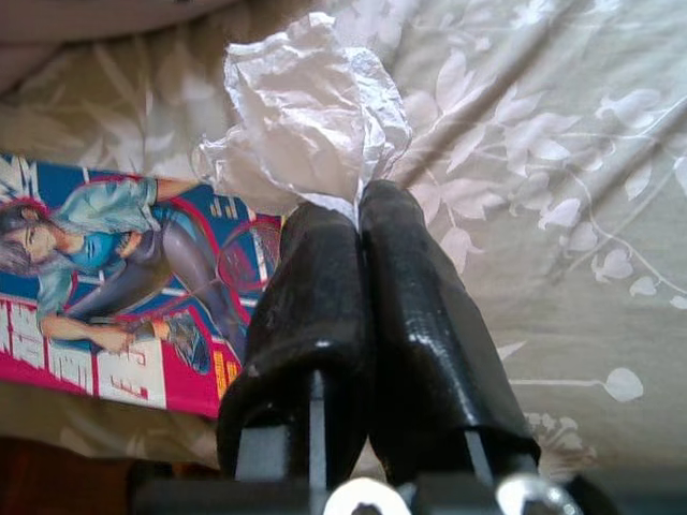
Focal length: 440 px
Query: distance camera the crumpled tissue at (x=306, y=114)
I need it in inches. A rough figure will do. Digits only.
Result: 4
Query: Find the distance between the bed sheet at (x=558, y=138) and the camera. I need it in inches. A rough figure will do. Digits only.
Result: 12
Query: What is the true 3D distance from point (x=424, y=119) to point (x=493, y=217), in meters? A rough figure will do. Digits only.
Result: 0.09
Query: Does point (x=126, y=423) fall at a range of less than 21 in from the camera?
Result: Yes.
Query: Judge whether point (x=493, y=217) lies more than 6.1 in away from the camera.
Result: Yes.
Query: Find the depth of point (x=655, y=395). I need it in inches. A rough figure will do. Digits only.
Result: 11
